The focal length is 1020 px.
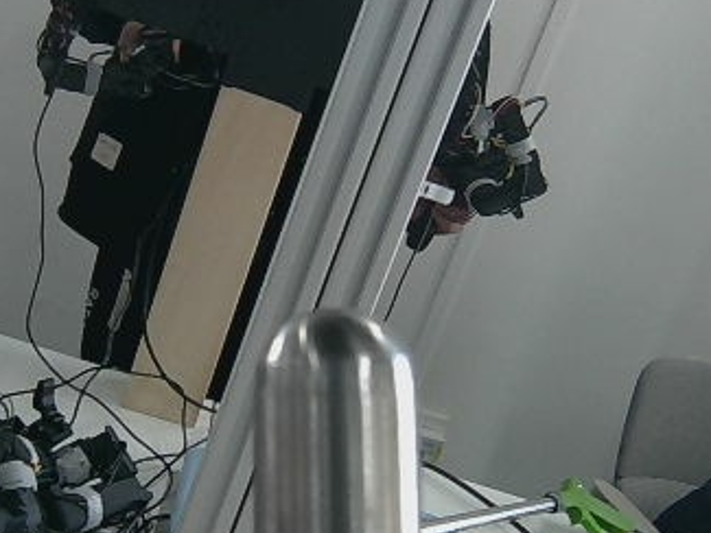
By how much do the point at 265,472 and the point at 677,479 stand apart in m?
2.123

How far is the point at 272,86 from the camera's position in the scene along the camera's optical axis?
1127mm

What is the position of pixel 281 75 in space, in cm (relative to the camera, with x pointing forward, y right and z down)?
(112.6, -8.2, -20.8)

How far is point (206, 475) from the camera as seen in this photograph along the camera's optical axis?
1.919ft

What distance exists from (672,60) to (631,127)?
0.181 m

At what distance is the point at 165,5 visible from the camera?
1097mm

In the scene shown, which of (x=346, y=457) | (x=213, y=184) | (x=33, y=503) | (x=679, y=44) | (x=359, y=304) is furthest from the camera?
(x=679, y=44)

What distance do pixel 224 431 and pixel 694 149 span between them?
2244mm

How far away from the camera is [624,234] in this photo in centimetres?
263.0

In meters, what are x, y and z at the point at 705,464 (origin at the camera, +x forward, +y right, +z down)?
(2.119, 0.713, 0.406)

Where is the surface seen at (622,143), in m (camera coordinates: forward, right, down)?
(2.580, 0.648, -0.299)

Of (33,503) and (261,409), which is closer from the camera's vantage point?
(261,409)

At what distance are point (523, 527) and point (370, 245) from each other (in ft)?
2.690

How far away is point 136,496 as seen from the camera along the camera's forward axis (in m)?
0.934

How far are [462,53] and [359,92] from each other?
55mm

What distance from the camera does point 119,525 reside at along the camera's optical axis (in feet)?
3.009

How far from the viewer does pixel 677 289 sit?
2668mm

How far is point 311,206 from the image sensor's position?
55.0cm

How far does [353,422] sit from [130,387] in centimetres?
110.4

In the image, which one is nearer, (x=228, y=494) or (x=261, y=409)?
(x=261, y=409)

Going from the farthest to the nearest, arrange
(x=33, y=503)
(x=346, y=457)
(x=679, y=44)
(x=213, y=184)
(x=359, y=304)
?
(x=679, y=44) > (x=213, y=184) > (x=33, y=503) > (x=359, y=304) > (x=346, y=457)

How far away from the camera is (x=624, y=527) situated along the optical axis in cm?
134.7

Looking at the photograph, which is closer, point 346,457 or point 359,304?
point 346,457
